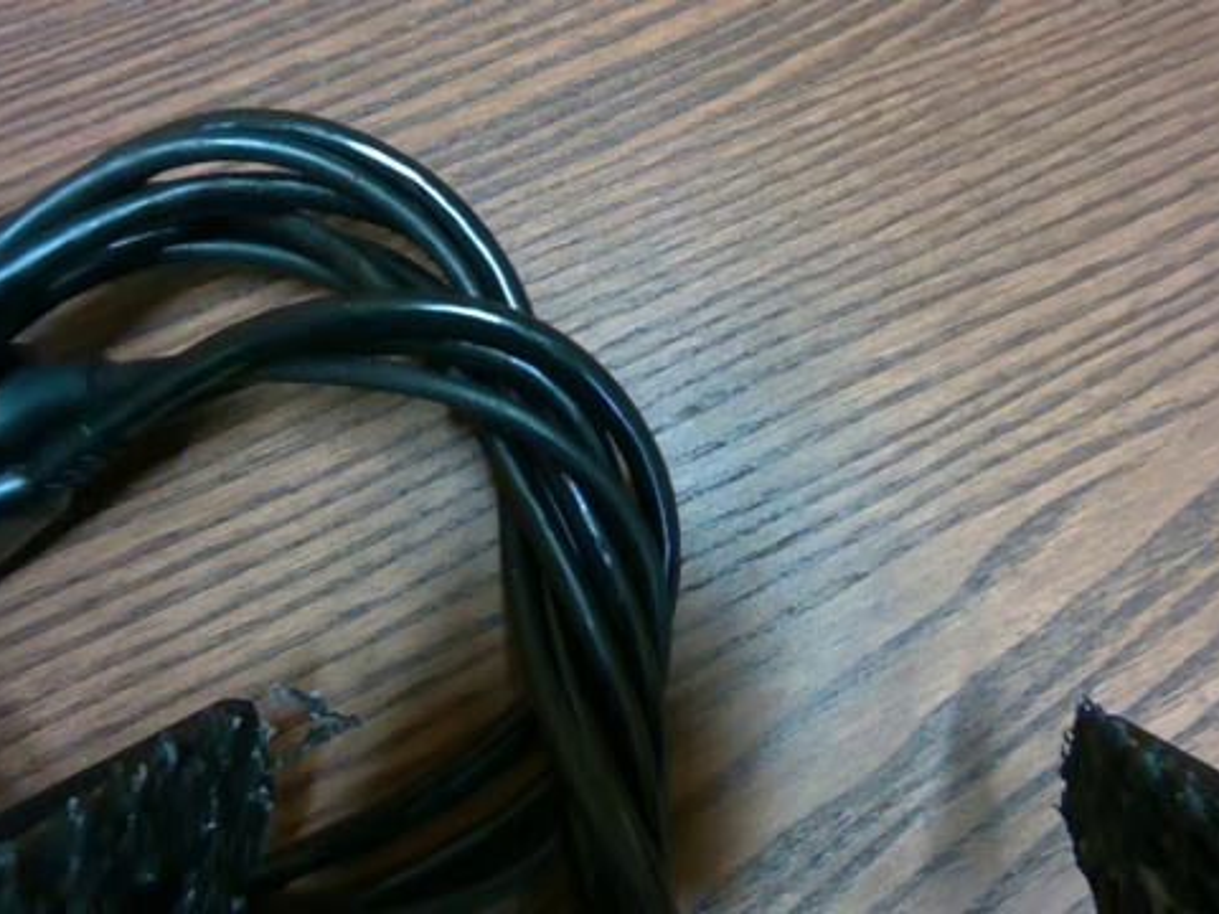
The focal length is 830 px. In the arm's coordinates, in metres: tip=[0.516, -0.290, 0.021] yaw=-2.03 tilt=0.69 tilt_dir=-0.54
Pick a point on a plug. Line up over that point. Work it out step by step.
Plug: pixel (19, 425)
Spot straight below the gripper: (663, 740)
Offset right in the picture ≈ -0.082 m
Offset up in the picture ≈ 0.037 m
Picture right, in the arm's axes = (cos(yaw), sin(yaw)) = (cos(-2.03), sin(-2.03)) = (-0.443, -0.896)
Picture up, in the arm's axes = (-sin(yaw), cos(yaw)) = (0.896, -0.443)
Move = offset right · picture right + offset up · picture up = -0.082 · (-0.443, -0.896) + 0.037 · (0.896, -0.443) = (0.069, 0.057) m
Target = tip + move = (0.516, -0.290) + (0.069, 0.057) = (0.585, -0.233) m
Distance to move = √(0.069² + 0.057²) = 0.089 m
Lined up before the move (within 0.02 m)? 0.089 ≥ 0.02, so no
